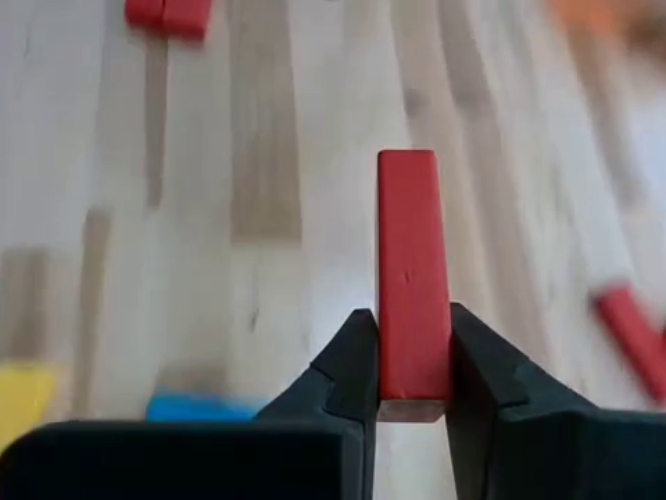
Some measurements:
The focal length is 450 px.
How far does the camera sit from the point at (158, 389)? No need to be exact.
26 cm
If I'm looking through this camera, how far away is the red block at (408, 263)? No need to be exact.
10 cm
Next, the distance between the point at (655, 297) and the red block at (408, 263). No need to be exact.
34 cm
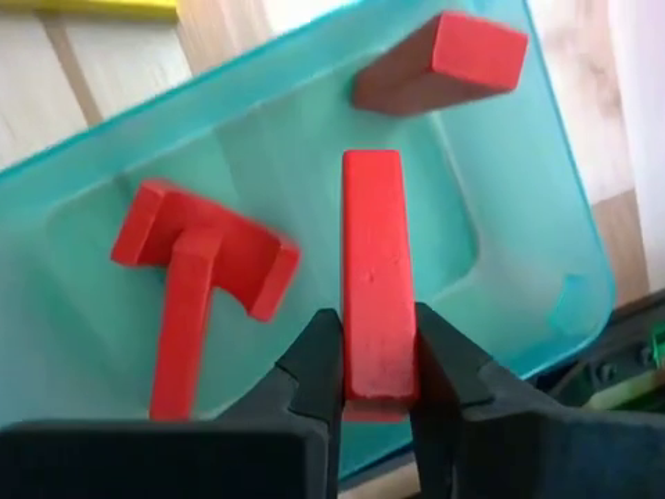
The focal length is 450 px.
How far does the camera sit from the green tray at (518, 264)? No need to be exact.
19 cm
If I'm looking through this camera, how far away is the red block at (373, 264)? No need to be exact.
10 cm
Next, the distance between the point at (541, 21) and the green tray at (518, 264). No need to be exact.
10 cm
